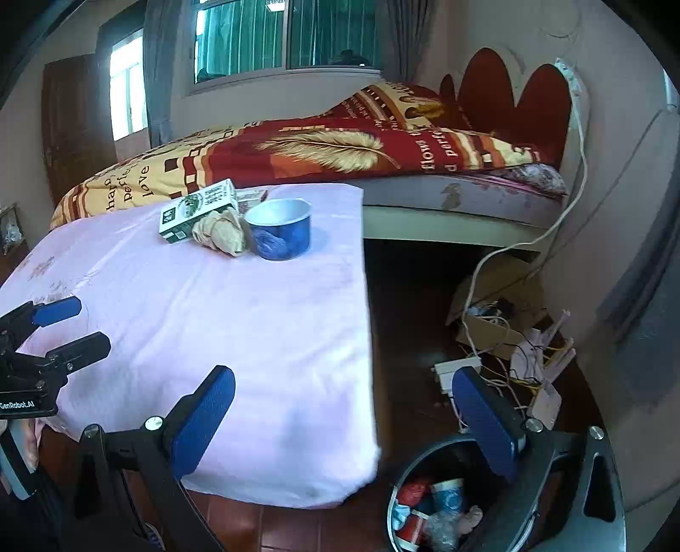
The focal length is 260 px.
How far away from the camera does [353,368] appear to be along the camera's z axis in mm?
185

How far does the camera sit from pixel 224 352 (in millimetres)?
197

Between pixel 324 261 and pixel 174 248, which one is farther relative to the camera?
pixel 174 248

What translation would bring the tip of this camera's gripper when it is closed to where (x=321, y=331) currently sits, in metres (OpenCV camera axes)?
(-0.018, -0.005, 0.086)

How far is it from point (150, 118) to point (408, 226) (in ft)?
7.055

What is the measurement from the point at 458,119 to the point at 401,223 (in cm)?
91.7

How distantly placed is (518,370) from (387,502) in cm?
60.5

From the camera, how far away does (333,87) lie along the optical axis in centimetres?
146.7

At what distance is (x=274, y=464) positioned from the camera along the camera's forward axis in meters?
0.136

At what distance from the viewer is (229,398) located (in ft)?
0.336

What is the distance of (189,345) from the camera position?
0.200 metres

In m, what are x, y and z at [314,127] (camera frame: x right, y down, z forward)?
(-0.098, -0.584, 0.783)

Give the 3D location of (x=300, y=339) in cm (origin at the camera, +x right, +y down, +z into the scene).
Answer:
(-3.4, 3.7, 20.8)

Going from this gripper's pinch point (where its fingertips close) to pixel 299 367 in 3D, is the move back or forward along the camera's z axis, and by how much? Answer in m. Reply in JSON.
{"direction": "forward", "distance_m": 0.058}

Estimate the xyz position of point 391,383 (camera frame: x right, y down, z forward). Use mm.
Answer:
(129, 239, 652)

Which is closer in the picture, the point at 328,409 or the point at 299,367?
the point at 328,409

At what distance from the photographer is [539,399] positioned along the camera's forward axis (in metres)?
0.520

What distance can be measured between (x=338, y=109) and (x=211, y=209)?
1.514m

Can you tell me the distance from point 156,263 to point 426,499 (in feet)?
2.065

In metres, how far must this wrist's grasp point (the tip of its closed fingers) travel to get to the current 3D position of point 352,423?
0.053

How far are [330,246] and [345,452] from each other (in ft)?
0.789

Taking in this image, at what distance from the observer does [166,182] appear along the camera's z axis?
1.723ft

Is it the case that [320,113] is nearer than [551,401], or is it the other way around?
[551,401]

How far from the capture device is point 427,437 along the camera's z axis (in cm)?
53.2

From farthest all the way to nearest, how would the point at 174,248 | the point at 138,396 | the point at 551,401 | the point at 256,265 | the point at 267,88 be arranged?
the point at 267,88 > the point at 551,401 > the point at 174,248 > the point at 256,265 > the point at 138,396

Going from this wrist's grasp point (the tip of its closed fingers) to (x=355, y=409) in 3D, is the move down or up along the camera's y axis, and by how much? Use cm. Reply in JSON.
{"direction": "down", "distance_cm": 4.0}

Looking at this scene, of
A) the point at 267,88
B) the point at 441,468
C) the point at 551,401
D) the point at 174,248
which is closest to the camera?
the point at 174,248
